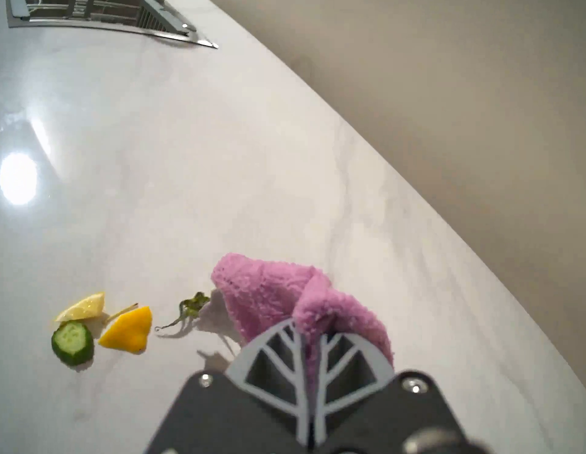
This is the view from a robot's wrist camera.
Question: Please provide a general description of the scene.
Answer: A robotic gripper is positioned over a pale, marble-like surface, with a pink cloth at its jaws. To the left of the cloth lie a few small pieces of food in yellow and green, along with some wilted greenery. A metallic object is partly visible at the upper left, and a plain beige area occupies the right side.

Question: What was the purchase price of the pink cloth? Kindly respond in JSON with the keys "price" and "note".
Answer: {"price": null, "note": "The price of the cloth cannot be determined from the photo."}

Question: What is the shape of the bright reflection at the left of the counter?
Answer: Roughly oval.

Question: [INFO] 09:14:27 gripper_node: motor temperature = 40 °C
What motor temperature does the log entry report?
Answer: The log entry reports a motor temperature of 40 °C.

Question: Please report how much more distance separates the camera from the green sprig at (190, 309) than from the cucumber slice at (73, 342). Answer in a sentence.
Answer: It's 63mm deeper.

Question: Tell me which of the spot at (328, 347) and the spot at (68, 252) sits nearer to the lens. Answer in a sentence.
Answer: That would be the spot at (328, 347).

